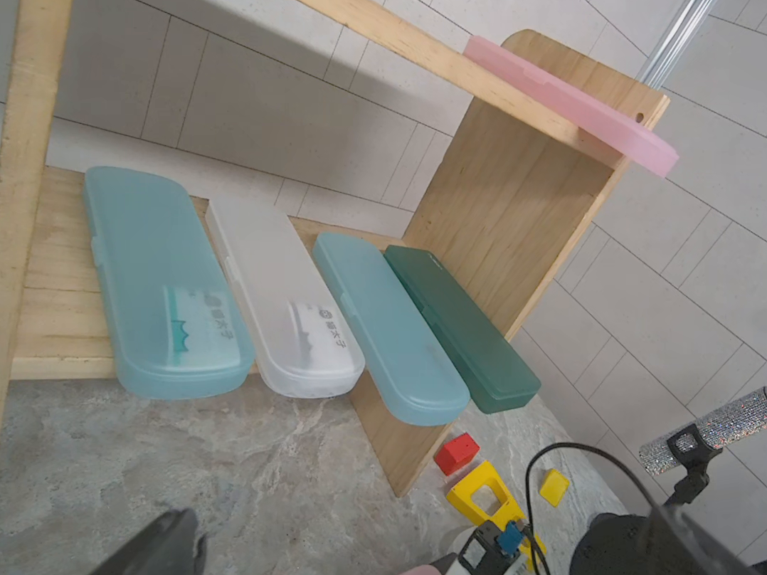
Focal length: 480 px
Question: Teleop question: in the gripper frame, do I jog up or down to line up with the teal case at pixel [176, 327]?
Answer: down

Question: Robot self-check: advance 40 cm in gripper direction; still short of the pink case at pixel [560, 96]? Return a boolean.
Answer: false

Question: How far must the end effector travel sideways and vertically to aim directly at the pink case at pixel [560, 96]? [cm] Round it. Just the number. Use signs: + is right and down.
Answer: [9, -3]

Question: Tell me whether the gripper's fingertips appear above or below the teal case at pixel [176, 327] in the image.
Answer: below

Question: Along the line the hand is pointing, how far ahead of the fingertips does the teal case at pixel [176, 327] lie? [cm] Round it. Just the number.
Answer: 17

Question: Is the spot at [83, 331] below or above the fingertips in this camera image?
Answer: above

